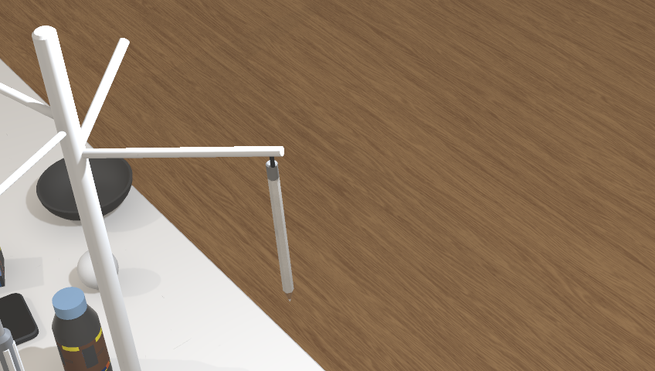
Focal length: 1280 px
Am I right that the bottle near x=79, y=332 is closer to the camera than the pencil near x=279, y=228, or not? (Y/N)
N
Am I right that the bowl near x=106, y=182 is closer to the camera than the spot at pixel x=100, y=330, or not? (Y/N)
N
Am I right that the spot at pixel x=164, y=101 is closer to the camera than the spot at pixel x=1, y=308, or not? (Y/N)
N
